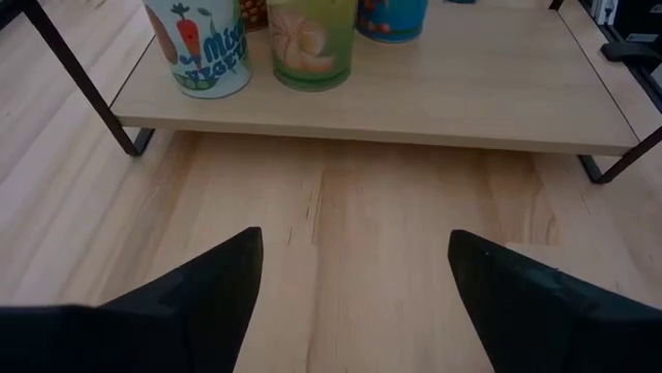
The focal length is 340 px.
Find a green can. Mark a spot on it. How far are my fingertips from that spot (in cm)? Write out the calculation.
Where the fingertips would meet: pixel (364, 248), depth ≈ 11.0 cm
Green can: pixel (311, 24), depth ≈ 22.6 cm
Forward = object depth - fingertip depth = 22.6 - 11.0 = 11.6 cm
Right of the fingertips ≈ -2.5 cm
Down from the fingertips ≈ -13.1 cm
Straight-line distance = √(forward² + right² + down²) = √(11.6² + (-2.5)² + (-13.1)²) = 17.7 cm
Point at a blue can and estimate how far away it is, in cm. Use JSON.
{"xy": [389, 19], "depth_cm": 29.7}
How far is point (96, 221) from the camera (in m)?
0.248
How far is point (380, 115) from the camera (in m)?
0.259
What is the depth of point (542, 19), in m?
0.348
